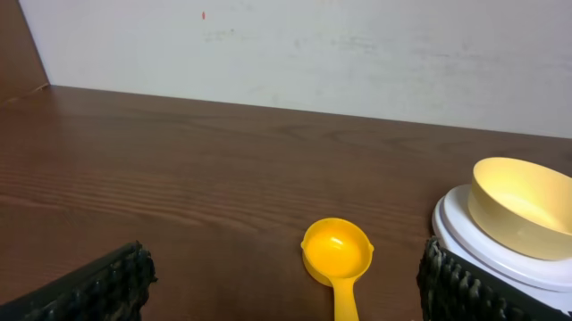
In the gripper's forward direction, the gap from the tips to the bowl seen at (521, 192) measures 203 millimetres.
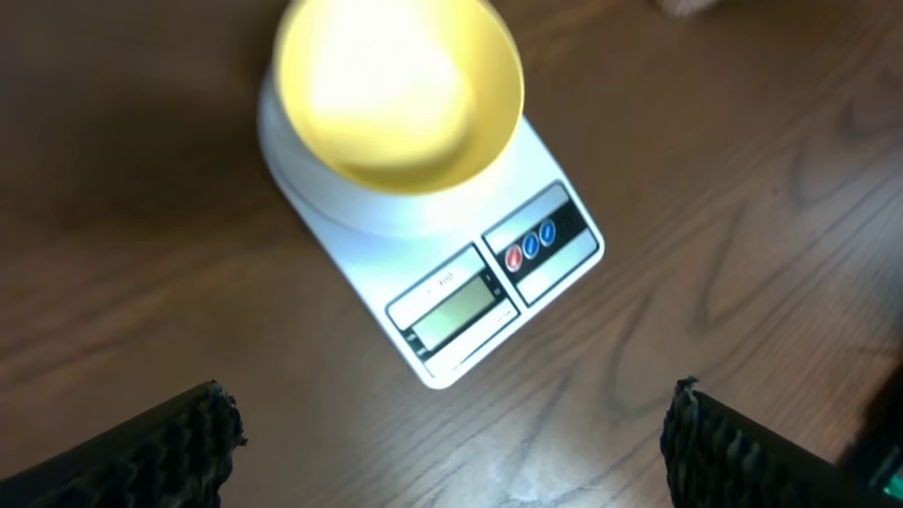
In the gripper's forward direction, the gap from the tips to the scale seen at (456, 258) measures 176 millimetres.
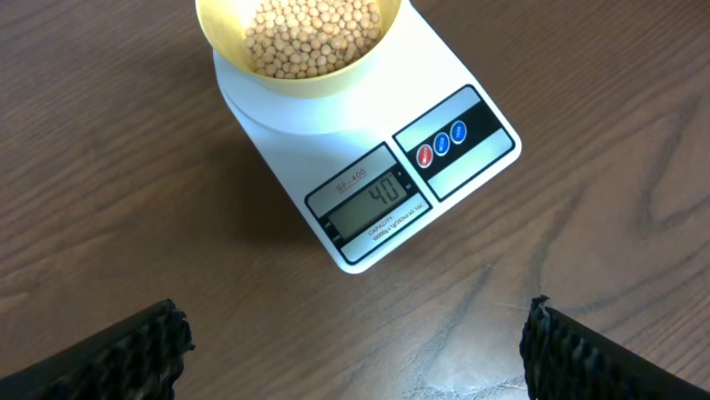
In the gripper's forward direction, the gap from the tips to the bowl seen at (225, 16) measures 168 millimetres.
